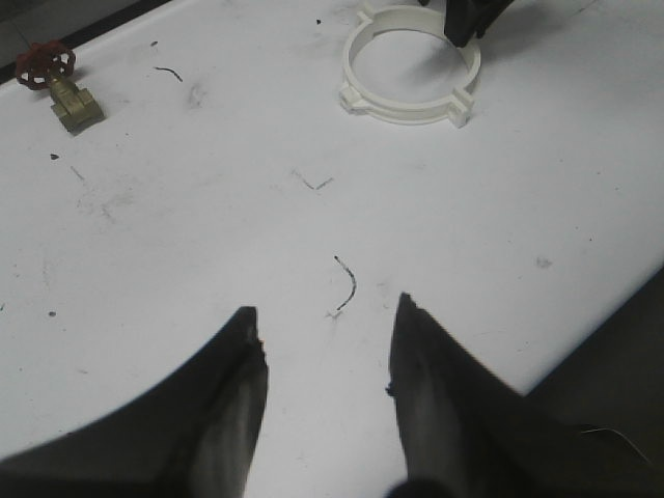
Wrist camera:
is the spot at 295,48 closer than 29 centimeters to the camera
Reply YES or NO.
NO.
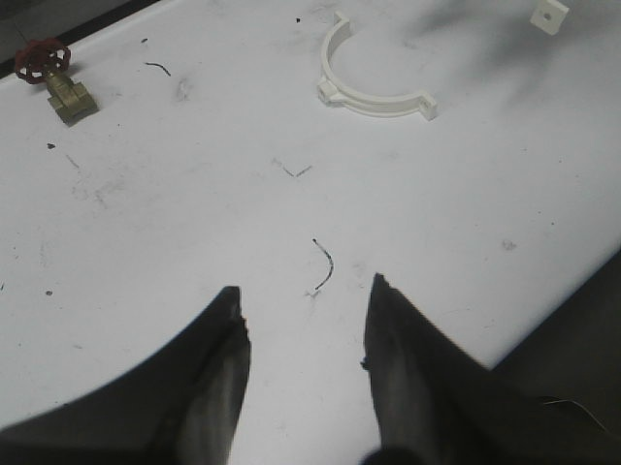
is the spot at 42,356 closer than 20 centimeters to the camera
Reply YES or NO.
NO.
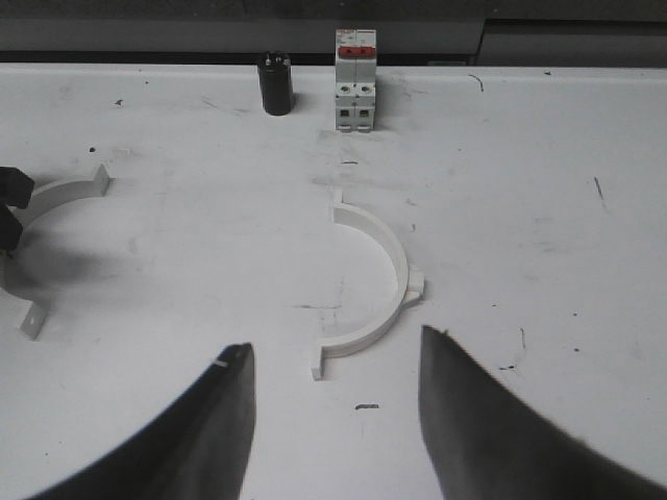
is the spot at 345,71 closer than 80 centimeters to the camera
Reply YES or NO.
YES.
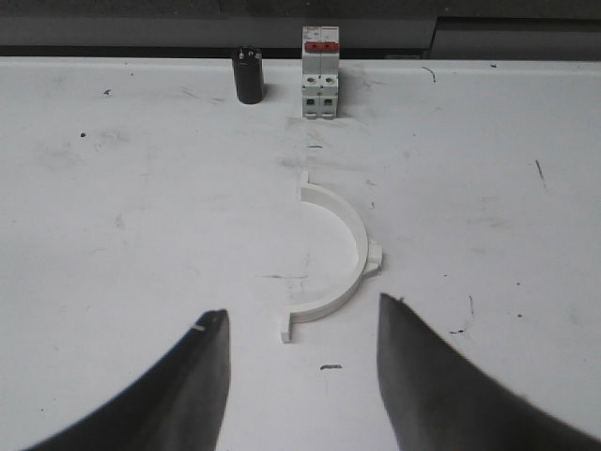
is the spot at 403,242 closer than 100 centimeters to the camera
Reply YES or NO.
YES.
